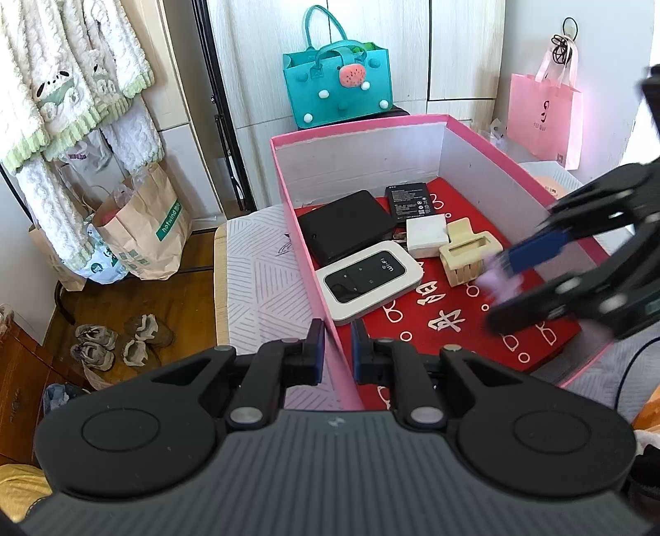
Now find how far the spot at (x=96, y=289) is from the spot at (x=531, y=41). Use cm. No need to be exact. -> 217 centimetres
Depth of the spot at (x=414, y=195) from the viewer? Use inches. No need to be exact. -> 14 inches
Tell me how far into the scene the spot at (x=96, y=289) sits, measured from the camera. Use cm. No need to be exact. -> 118 centimetres
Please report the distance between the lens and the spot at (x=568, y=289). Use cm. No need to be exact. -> 10 centimetres
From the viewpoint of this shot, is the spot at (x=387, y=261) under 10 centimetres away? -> No
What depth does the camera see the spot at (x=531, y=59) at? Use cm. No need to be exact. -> 80 centimetres
